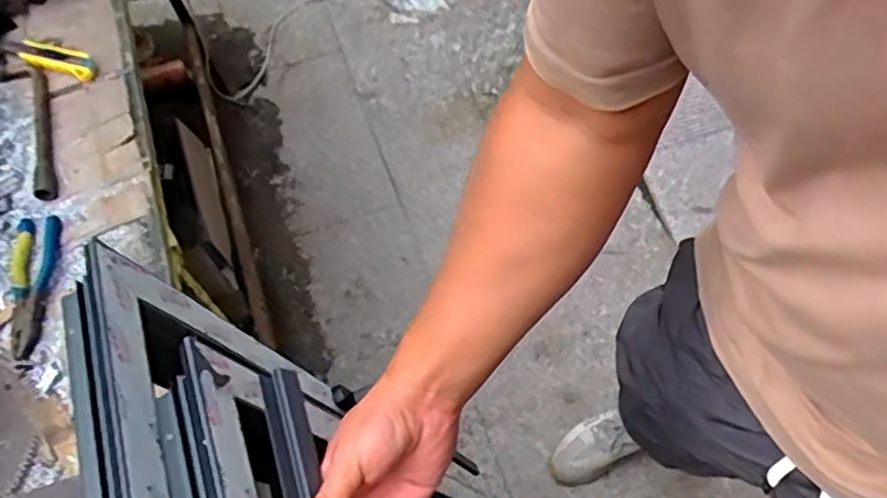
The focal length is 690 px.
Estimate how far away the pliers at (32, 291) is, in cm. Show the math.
Edge pixels: (47, 215), (18, 366)
Physical size across the view ≈ 18.7 cm
Size in pixels = √((47 − 18)² + (366 − 215)²) = 154 px
Distance = focal length × physical size ÷ size in pixels = 690 × 18.7 ÷ 154 = 83.8 cm
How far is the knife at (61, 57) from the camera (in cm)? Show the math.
Edge pixels: (14, 45), (98, 72)
Physical size across the view ≈ 12.7 cm
Size in pixels = √((98 − 14)² + (72 − 45)²) = 88 px
Distance = focal length × physical size ÷ size in pixels = 690 × 12.7 ÷ 88 = 99.6 cm
